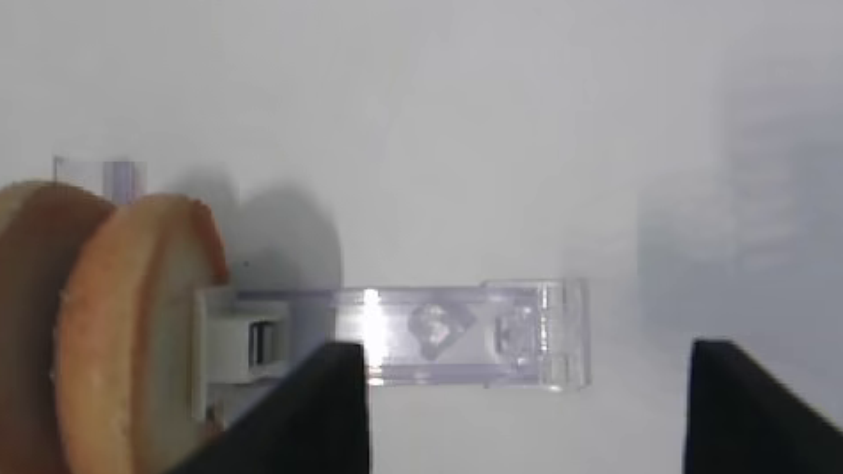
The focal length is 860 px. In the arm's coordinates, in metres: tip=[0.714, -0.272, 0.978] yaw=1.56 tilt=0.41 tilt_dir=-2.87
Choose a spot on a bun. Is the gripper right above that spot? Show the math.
Bun: pixel (126, 423)
Going straight down, the gripper lands at: (584, 298)
Offset right in the image ≈ -0.114 m
Offset up in the image ≈ -0.026 m
Image right, in the arm's axes = (cos(yaw), sin(yaw)) = (cos(1.56), sin(1.56)) = (0.011, 1.000)
Image up, in the arm's axes = (-sin(yaw), cos(yaw)) = (-1.000, 0.011)
Move = offset right · image right + offset up · image up = -0.114 · (0.011, 1.000) + (-0.026) · (-1.000, 0.011) = (0.025, -0.114) m
New position = tip + move = (0.714, -0.272) + (0.025, -0.114) = (0.739, -0.386) m
Distance to move = √(0.025² + (-0.114)²) = 0.117 m
Lined up (within 0.02 m)? 0.117 ≥ 0.02, so no
